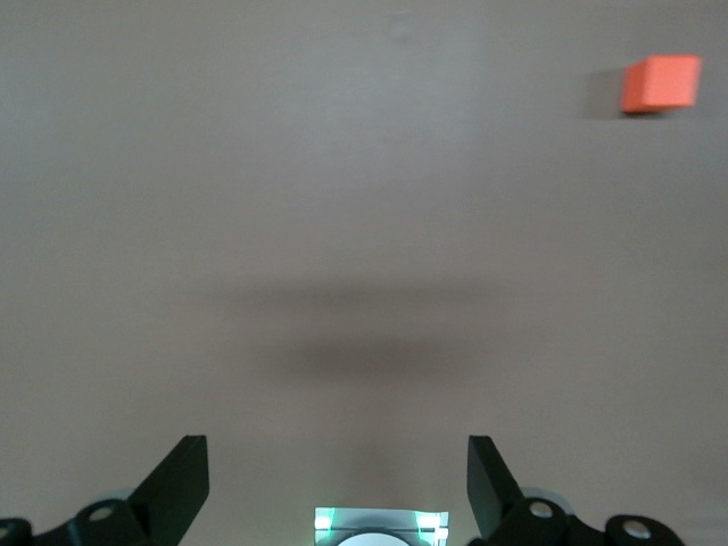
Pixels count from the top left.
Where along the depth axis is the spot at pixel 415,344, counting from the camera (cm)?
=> About 57.8cm
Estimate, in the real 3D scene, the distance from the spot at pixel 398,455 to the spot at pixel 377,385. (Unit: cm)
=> About 11.3cm
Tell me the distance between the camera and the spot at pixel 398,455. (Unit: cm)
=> About 61.8cm
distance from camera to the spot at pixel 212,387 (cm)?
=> About 59.6cm
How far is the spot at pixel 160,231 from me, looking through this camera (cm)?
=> About 54.6cm
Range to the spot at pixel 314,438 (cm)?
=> About 61.3cm
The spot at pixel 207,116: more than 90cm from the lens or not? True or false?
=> False
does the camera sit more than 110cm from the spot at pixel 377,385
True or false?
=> False
